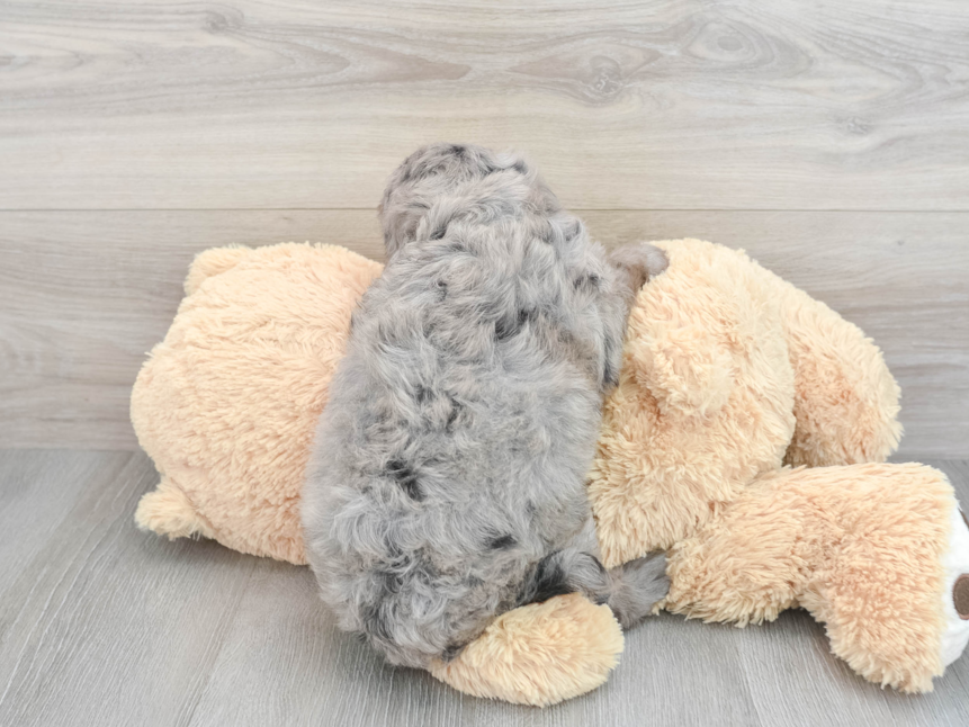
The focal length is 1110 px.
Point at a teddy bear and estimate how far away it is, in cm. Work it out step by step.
Position in the image: (664, 475)
Edges: (137, 380), (968, 529)
Apparent span = sqrt((968 - 137)**2 + (529 - 380)**2) = 844 px
True span ~ 60.8 cm
Depth = focal length * true span / apparent span = 1110 * 60.8 / 844 = 80.0 cm
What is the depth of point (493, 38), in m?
0.880
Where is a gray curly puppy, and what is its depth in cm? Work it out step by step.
Position in the image: (473, 414)
Edges: (423, 666), (509, 158)
Apparent span = sqrt((509 - 423)**2 + (666 - 158)**2) = 515 px
True span ~ 33.4 cm
Depth = focal length * true span / apparent span = 1110 * 33.4 / 515 = 72.0 cm
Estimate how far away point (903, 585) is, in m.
0.734
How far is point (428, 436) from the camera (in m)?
0.703
